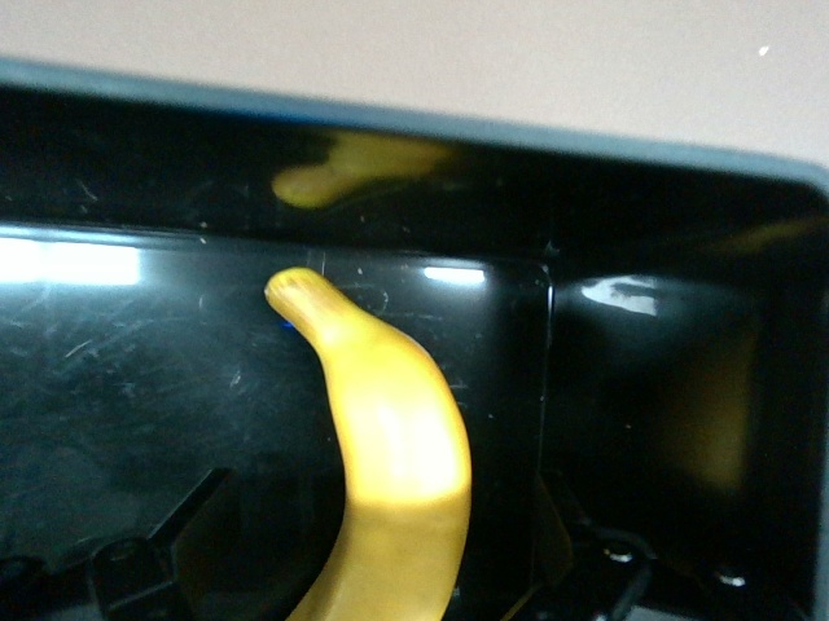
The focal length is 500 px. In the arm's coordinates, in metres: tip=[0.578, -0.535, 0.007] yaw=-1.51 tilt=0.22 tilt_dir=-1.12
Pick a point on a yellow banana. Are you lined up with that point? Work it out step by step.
Yellow banana: pixel (389, 453)
Where the gripper would land: (387, 505)
Error right in the image ~ -0.002 m
Error up in the image ~ 0.025 m
Image right, in the arm's axes = (cos(yaw), sin(yaw)) = (cos(-1.51), sin(-1.51)) = (0.061, -0.998)
Image up, in the arm's axes = (-sin(yaw), cos(yaw)) = (0.998, 0.061)
Move = error right * image right + error up * image up = -0.002 * (0.061, -0.998) + 0.025 * (0.998, 0.061) = (0.025, 0.004) m
Target = tip + move = (0.578, -0.535) + (0.025, 0.004) = (0.603, -0.531) m
Distance to move = sqrt(0.025**2 + 0.004**2) = 0.025 m
Lined up (within 0.02 m)? 0.025 >= 0.02, so no
